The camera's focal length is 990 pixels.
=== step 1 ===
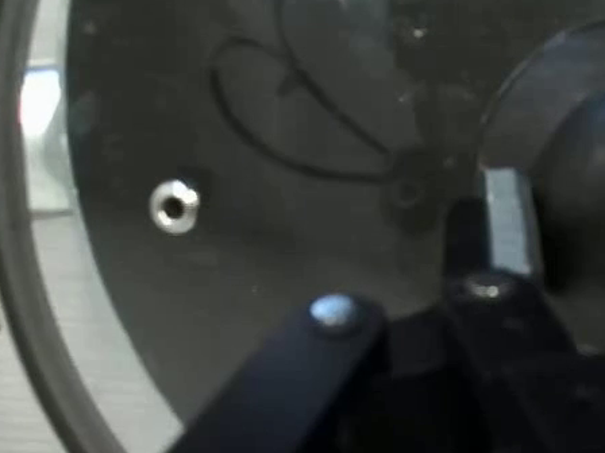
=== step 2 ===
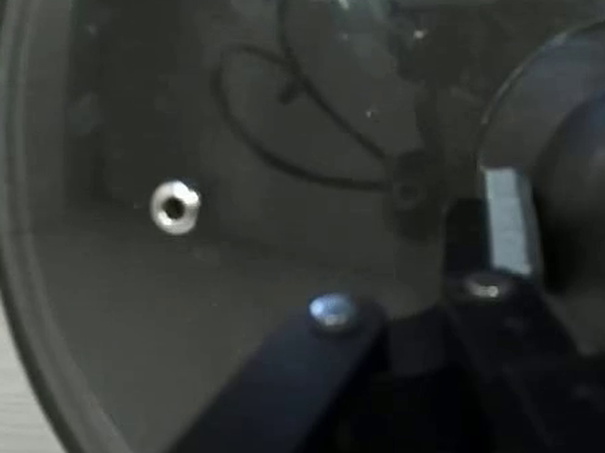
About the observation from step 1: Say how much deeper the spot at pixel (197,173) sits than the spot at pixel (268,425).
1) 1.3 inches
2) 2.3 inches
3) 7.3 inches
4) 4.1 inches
4
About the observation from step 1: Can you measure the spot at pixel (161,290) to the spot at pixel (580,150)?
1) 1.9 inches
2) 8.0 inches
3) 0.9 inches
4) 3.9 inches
4
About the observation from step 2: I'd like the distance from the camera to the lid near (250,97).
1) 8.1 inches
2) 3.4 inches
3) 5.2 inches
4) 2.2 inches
1
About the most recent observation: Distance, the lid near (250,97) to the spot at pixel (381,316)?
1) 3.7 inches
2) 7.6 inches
1
